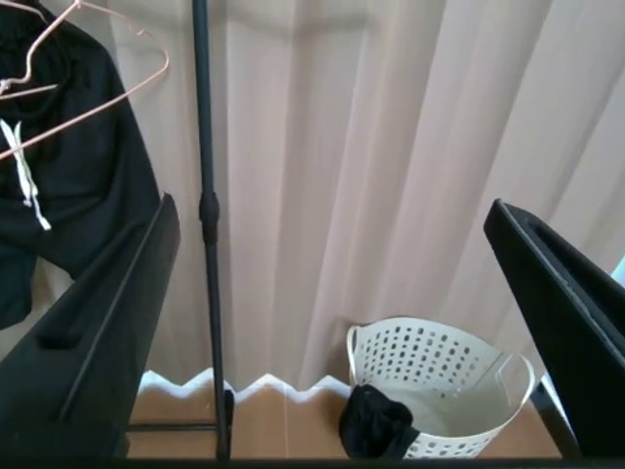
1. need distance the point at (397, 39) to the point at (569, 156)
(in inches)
18.4in
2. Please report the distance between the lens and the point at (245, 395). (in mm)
1351mm
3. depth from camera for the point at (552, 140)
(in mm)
891mm
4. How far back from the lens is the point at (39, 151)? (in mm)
635mm
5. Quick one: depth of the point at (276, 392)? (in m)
1.381m
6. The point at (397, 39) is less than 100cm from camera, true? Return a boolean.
True
